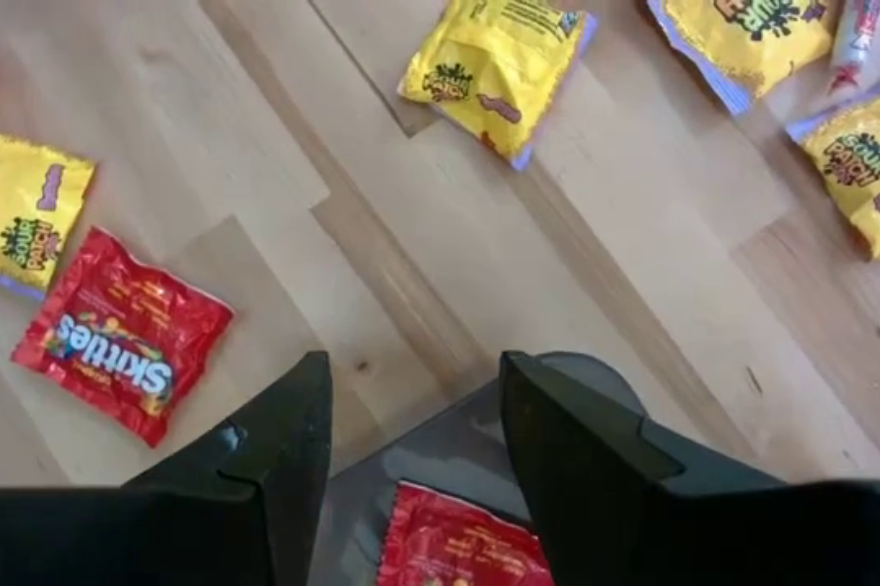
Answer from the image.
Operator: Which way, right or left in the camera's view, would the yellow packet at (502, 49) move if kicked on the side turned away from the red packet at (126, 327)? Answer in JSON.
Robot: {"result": "left"}
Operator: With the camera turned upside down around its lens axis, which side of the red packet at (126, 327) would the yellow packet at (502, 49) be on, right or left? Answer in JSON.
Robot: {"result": "left"}
